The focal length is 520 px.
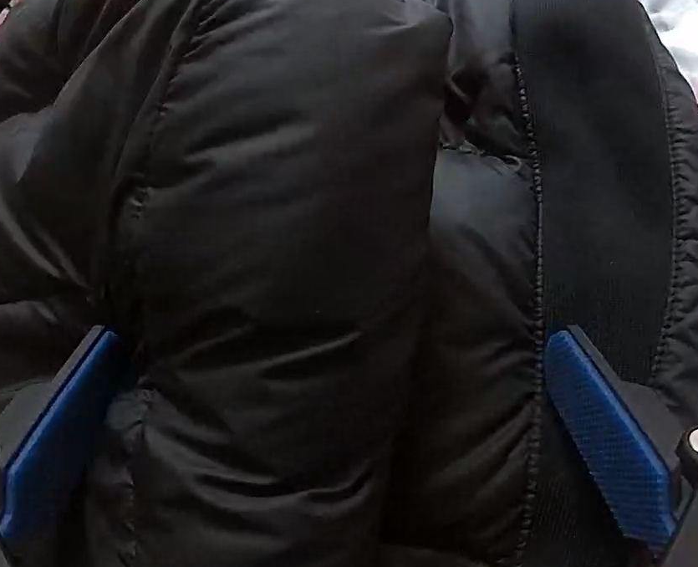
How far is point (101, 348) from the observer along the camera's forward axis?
0.327ft

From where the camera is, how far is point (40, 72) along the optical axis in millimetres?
134

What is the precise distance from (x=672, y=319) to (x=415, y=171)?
0.07 m

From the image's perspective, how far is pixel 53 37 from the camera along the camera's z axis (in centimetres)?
12.9

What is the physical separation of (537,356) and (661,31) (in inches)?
5.34

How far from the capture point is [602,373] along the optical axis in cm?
9.0

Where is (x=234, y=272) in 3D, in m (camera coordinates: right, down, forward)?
(-0.020, -0.002, 0.091)

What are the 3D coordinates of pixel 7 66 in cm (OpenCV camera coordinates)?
(-11.8, -6.9, 13.6)

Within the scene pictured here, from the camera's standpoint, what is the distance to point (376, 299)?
0.315 feet

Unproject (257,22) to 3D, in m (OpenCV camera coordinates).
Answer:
(-0.018, -0.051, 0.091)

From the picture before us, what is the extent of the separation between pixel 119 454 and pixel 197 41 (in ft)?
0.29

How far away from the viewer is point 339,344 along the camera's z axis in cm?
9.4

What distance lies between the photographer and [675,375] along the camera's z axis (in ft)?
0.34

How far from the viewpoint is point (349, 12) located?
0.09 m

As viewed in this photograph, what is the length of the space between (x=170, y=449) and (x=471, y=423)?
0.06 m

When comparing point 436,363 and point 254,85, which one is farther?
point 436,363

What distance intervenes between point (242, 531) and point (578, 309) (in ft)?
0.29

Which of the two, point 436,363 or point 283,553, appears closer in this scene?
point 283,553

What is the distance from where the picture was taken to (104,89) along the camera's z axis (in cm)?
10.3

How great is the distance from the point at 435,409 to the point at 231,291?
0.168ft
